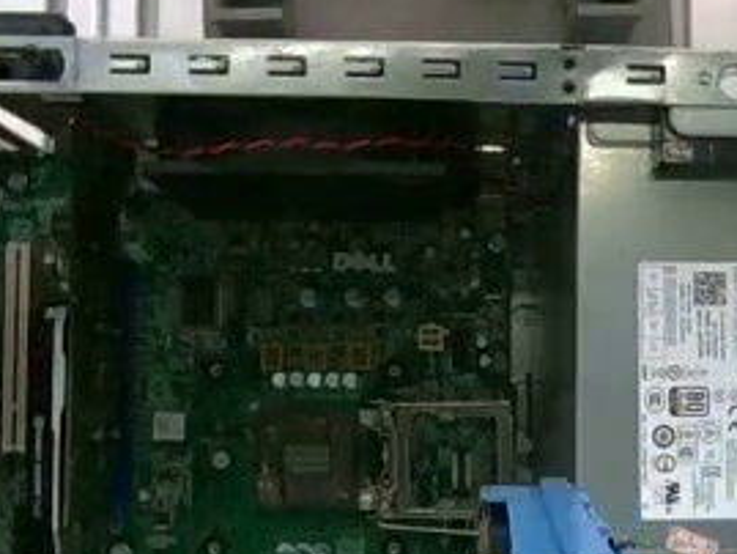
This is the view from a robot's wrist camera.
the surface at column 341, row 185 range from camera (centimeters): 35.2
the surface at column 527, row 28 camera depth (centimeters): 48.6
the surface at column 571, row 514 depth from viewpoint (centimeters): 17.9
range to the surface at column 308, row 229 (centimeters): 46.8
the surface at column 420, row 272 distance to camera (centimeters): 46.5
